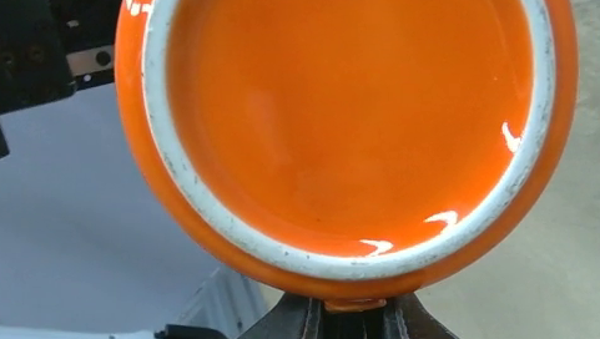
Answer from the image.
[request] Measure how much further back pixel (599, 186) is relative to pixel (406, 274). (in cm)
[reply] 35 centimeters.
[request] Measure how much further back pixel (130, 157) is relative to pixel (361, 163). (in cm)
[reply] 59 centimeters.
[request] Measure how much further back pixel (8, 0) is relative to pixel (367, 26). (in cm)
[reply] 11 centimeters.
